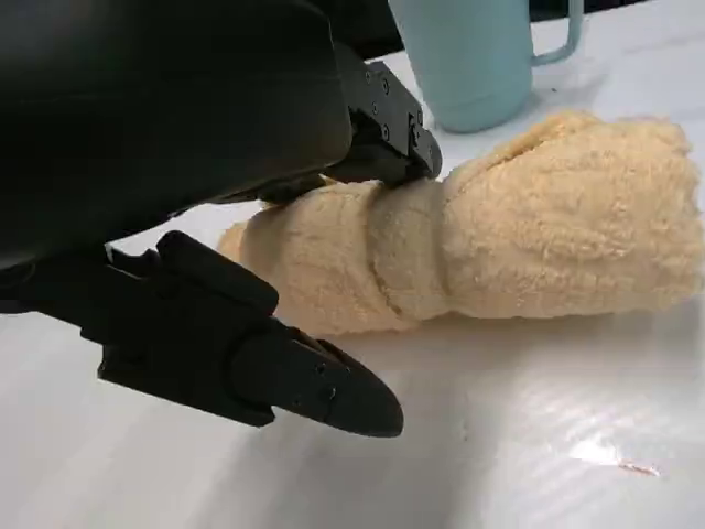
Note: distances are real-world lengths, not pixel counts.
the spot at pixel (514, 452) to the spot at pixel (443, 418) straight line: 2.7 centimeters
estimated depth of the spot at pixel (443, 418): 15.4 centimeters
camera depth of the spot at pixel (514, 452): 13.6 centimeters
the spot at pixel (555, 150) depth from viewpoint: 12.6 centimeters
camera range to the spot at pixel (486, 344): 16.9 centimeters
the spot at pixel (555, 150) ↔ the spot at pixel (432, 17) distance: 15.3 centimeters
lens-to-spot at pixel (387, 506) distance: 14.0 centimeters
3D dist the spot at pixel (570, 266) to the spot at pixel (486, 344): 5.6 centimeters
